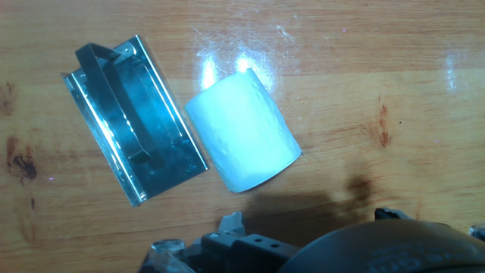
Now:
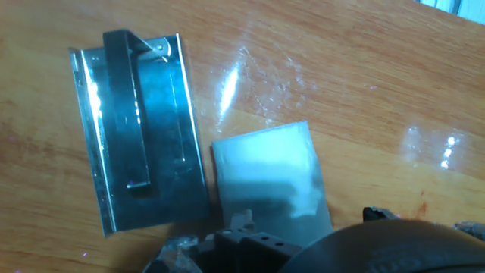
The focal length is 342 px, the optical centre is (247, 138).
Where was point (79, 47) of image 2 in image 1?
[69, 71]
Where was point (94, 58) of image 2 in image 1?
[82, 75]
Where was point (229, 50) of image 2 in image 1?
[181, 34]
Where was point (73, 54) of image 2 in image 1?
[66, 78]
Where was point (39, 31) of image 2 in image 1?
[36, 69]
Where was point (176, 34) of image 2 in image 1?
[135, 35]
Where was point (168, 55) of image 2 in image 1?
[135, 54]
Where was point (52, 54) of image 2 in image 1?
[52, 83]
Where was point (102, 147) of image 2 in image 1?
[112, 141]
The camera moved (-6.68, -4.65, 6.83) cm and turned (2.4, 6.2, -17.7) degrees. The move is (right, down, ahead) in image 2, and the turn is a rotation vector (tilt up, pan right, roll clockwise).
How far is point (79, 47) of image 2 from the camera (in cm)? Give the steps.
In image 1: (69, 71)
Lens distortion: small
With the camera's turn undone = (69, 71) rotated by (-2.4, -6.2, 17.7) degrees = (51, 23)
Parallax in x = 51 - 79 = -28 px
Pixels from centre = 51 - 247 = -196 px
Depth = (focal length · move right - pixels from centre · move ahead) / parallax = (342 · (-6.68) - (-196) · 6.83) / (-28) = (-2284.56 - (-1338.68)) / (-28) = -945.88 / (-28) = 33.8 cm
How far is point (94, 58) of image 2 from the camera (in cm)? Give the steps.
In image 1: (82, 75)
Lens distortion: small
With the camera's turn undone = (82, 75) rotated by (-2.4, -6.2, 17.7) degrees = (63, 31)
Parallax in x = 63 - 94 = -31 px
Pixels from centre = 63 - 247 = -184 px
Depth = (focal length · move right - pixels from centre · move ahead) / parallax = (342 · (-6.68) - (-184) · 6.83) / (-31) = (-2284.56 - (-1256.72)) / (-31) = -1027.84 / (-31) = 33.2 cm
